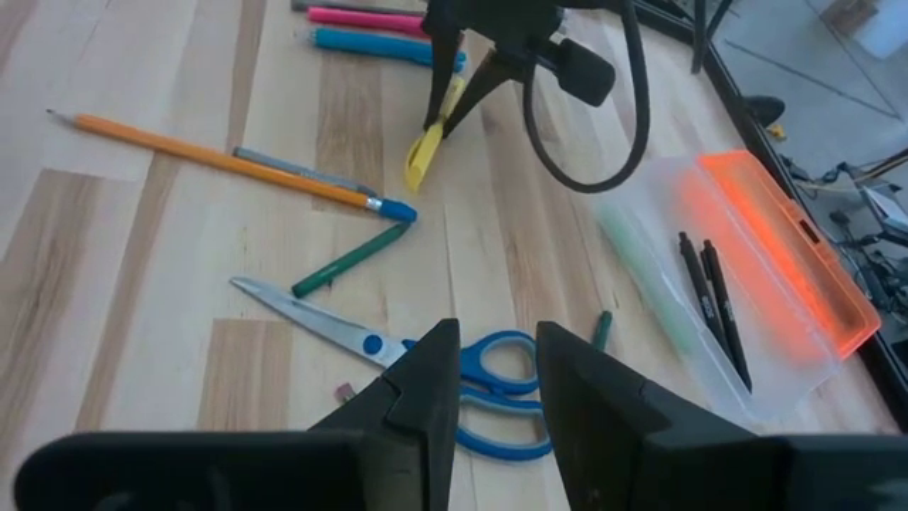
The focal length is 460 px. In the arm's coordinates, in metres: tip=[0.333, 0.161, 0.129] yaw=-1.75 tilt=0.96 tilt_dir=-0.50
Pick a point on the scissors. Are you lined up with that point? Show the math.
Scissors: pixel (373, 344)
Spot straight below the gripper: (353, 435)
Gap right in the image: about 0.006 m
Gap up in the image: about 0.048 m
Image right, in the arm's axes = (cos(yaw), sin(yaw)) = (cos(-1.75), sin(-1.75)) = (-0.178, -0.984)
Image up, in the arm's axes = (-sin(yaw), cos(yaw)) = (0.984, -0.178)
Move = gap right * image right + gap up * image up = 0.006 * (-0.178, -0.984) + 0.048 * (0.984, -0.178) = (0.046, -0.014) m
Goal = tip + move = (0.333, 0.161) + (0.046, -0.014) = (0.379, 0.147) m
Length of the move = sqrt(0.046^2 + (-0.014)^2) = 0.048 m
Lined up (within 0.02 m)? 0.048 >= 0.02, so no
